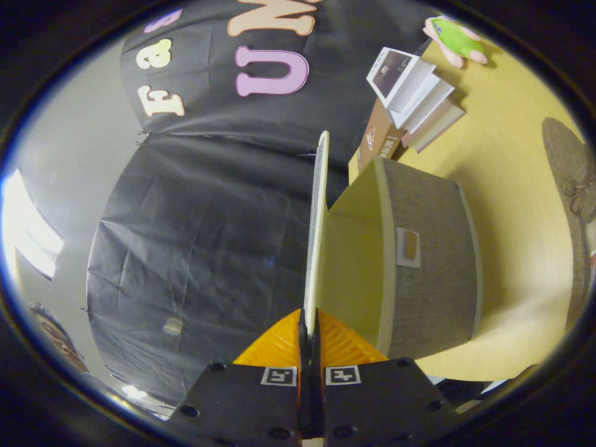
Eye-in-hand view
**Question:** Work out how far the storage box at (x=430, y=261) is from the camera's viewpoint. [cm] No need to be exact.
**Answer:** Estimated at 17 cm.

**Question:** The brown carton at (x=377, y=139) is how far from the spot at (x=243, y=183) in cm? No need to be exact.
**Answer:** Looks like 65 cm.

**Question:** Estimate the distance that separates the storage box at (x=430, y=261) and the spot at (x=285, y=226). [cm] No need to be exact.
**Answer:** Approximately 70 cm.

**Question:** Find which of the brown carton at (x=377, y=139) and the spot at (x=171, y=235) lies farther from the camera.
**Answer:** It would be the spot at (x=171, y=235).

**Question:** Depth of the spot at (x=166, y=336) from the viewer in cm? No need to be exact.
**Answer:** Around 61 cm.

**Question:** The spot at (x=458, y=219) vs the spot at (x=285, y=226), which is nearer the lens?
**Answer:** The spot at (x=458, y=219) is the nearer one.

